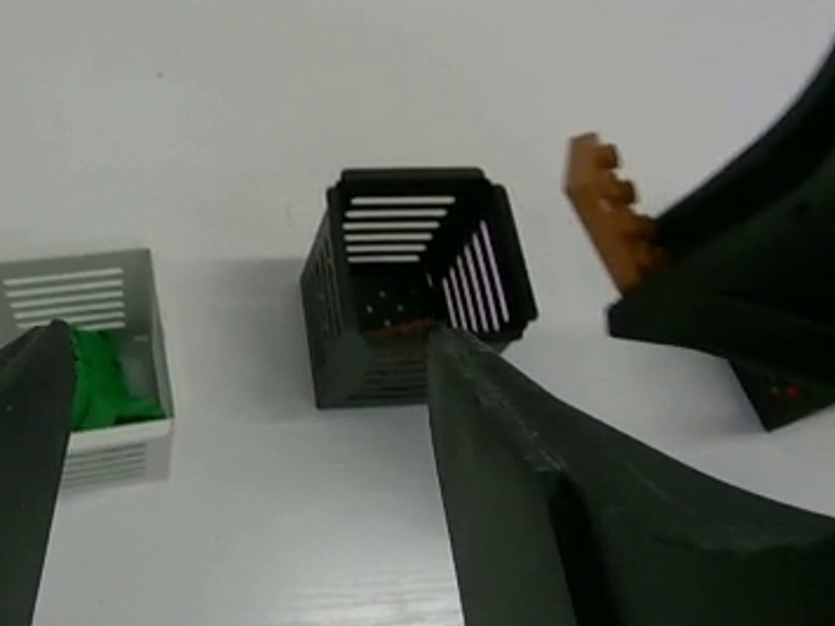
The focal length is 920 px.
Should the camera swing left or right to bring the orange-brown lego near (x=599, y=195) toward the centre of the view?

right

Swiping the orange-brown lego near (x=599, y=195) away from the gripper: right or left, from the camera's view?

right

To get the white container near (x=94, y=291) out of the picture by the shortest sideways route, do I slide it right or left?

left

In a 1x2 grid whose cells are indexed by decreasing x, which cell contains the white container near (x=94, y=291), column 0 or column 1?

column 1

